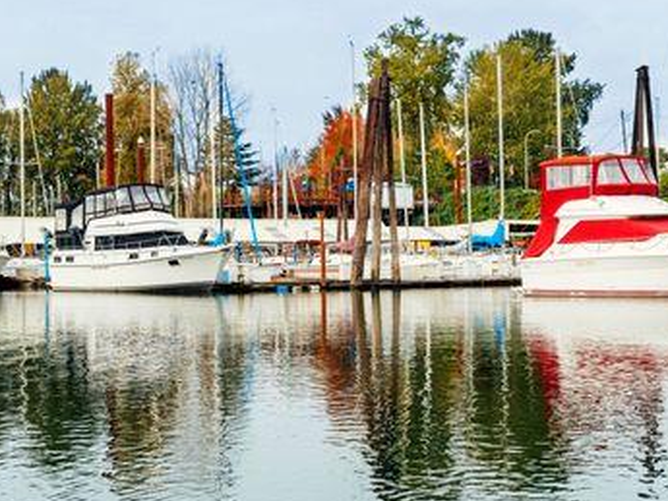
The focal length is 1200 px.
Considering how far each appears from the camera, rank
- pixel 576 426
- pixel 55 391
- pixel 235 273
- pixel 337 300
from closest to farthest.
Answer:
pixel 576 426 < pixel 55 391 < pixel 337 300 < pixel 235 273

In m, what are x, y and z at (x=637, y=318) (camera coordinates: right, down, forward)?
(10.36, 2.31, 41.24)

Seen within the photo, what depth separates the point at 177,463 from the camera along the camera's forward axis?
17.7 metres

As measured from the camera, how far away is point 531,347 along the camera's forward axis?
3267 centimetres

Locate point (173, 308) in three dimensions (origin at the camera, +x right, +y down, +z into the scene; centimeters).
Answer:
(-670, 242, 5008)

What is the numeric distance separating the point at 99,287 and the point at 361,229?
14.1 meters

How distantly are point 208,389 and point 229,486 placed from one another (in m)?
8.89

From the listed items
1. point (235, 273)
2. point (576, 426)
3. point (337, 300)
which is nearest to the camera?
point (576, 426)

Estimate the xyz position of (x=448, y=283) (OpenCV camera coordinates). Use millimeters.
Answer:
(6112, 1758, 64546)

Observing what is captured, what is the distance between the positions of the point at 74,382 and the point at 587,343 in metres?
14.4

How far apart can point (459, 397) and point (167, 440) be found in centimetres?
646

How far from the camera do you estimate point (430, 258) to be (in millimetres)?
67752

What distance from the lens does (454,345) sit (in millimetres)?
33261

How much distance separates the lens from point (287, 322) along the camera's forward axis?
42312 mm

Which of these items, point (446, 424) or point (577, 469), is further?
point (446, 424)

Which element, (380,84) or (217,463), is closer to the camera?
(217,463)

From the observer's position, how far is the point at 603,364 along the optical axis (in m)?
28.3

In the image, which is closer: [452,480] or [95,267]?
[452,480]

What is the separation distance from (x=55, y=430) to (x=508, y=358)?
13.1 meters

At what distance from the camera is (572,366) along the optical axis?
28.1 meters

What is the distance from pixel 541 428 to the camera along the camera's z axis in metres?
19.9

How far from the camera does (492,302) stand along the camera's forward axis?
52.5 metres

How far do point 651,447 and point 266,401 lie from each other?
8.03 m
